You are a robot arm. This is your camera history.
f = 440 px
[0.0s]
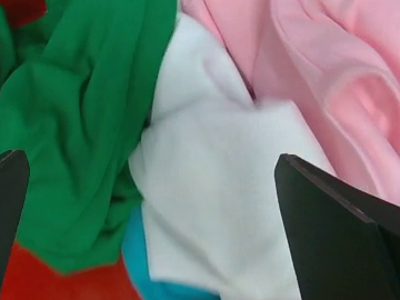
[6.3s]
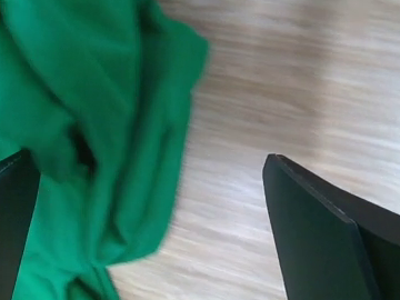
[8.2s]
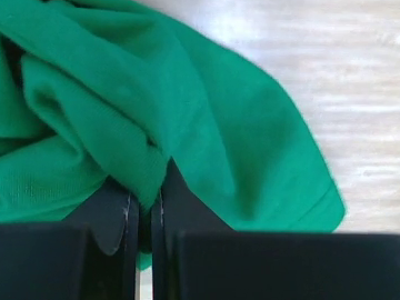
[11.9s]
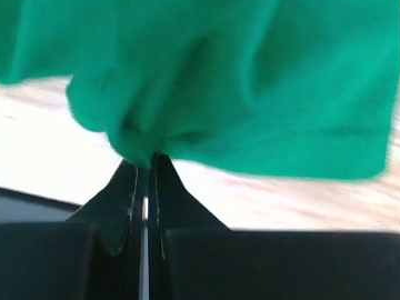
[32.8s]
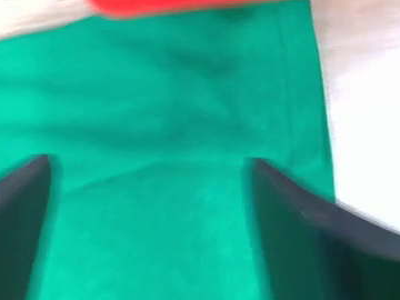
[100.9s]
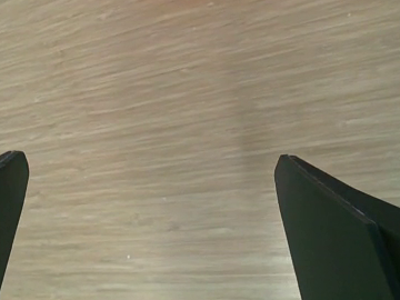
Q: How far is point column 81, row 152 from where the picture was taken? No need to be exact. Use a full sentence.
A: Measured from the camera, point column 81, row 152 is 15 in away.
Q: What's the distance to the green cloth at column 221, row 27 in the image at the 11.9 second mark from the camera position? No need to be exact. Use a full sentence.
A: The green cloth at column 221, row 27 in the image at the 11.9 second mark has a depth from the camera of 5 in.
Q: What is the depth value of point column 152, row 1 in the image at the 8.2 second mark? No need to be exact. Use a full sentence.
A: The camera sees point column 152, row 1 in the image at the 8.2 second mark at a depth of 7 in.
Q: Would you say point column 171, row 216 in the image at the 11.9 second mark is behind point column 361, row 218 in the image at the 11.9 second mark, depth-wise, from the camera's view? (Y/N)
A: N.
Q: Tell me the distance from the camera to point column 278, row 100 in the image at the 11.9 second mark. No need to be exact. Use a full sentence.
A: Point column 278, row 100 in the image at the 11.9 second mark appears at a camera distance of 5 in.
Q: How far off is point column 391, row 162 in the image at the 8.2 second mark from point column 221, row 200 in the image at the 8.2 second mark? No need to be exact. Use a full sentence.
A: Point column 391, row 162 in the image at the 8.2 second mark lies at a distance from point column 221, row 200 in the image at the 8.2 second mark of about 4 in.
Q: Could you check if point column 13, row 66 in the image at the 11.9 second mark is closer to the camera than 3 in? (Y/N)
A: N.
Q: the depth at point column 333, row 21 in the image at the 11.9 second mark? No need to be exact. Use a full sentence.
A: Point column 333, row 21 in the image at the 11.9 second mark has a depth from the camera of 5 in.
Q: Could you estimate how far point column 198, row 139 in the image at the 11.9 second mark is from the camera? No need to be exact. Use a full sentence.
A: Measured from the camera, point column 198, row 139 in the image at the 11.9 second mark is 6 in away.
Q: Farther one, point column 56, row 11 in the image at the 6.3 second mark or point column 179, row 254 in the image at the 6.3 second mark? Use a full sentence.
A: Of point column 56, row 11 in the image at the 6.3 second mark and point column 179, row 254 in the image at the 6.3 second mark, the one with the larger depth is point column 179, row 254 in the image at the 6.3 second mark.
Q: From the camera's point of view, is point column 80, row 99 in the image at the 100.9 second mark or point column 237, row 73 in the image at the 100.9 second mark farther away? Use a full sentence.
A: For point column 237, row 73 in the image at the 100.9 second mark versus point column 80, row 99 in the image at the 100.9 second mark, the deeper object is point column 80, row 99 in the image at the 100.9 second mark.
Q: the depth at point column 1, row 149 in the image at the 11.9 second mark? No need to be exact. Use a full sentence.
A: The estimated depth of point column 1, row 149 in the image at the 11.9 second mark from the camera is 6 in.
